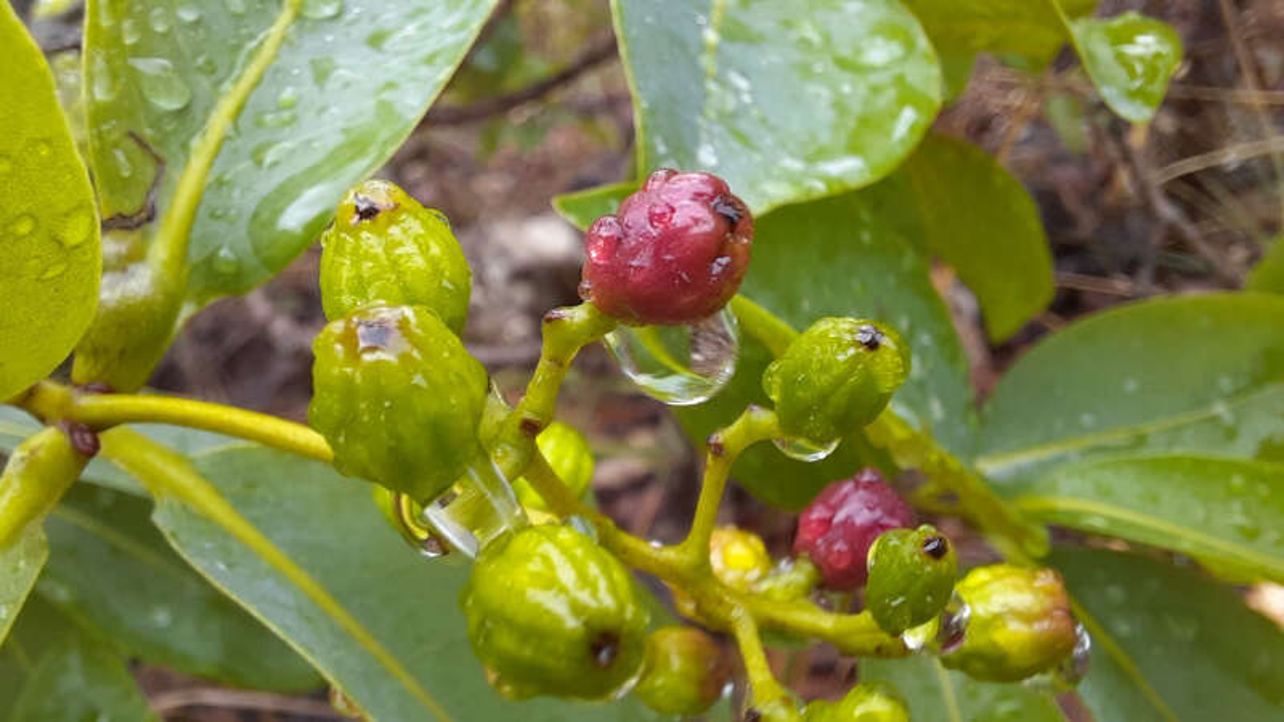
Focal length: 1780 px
please estimate depth for the hanging water droplet @ <678, 358>
[cm]
=> 9.4
How much distance separates the camera from the green stem @ <546, 382>, in cm?
=> 7.8
Seen from the camera, which is farther off, the brown twig @ <527, 92> or the ripe red fruit @ <668, 251>?
=> brown twig
What distance separates the small green bud @ <397, 398> from the camera, in cm?
=> 7.2
Work out how far pixel <236, 502> is from the camera's viewpoint. [cm]
=> 10.1
Need depth of pixel <328, 584> from the camera. [cm]
=> 10.0
How far away does pixel <34, 156> sit from the point where this was shot, in cm?
=> 8.2
what is distance between the brown twig @ <527, 92> and the hanging water droplet @ <678, 358>
[cm]
=> 10.4
